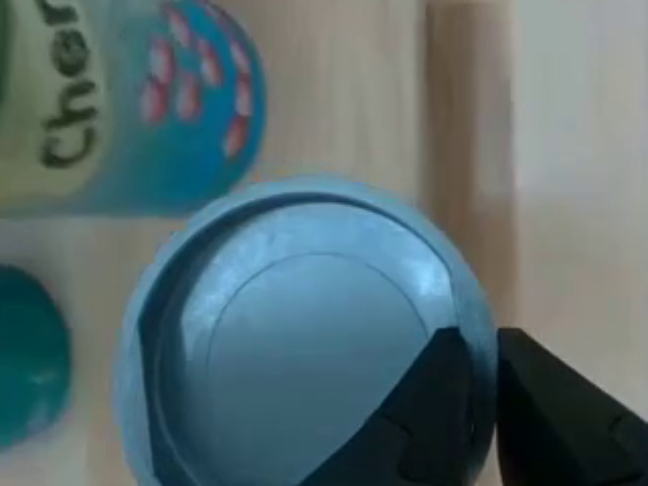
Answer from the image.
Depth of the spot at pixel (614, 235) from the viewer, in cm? 19.4 cm
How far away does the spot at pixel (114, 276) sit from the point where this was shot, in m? 0.207 m
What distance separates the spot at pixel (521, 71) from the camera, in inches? 7.9 in
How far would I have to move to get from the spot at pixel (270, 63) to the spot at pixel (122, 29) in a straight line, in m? 0.060 m
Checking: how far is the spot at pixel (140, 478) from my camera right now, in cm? 10.1 cm
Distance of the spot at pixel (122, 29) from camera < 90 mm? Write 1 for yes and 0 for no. 0
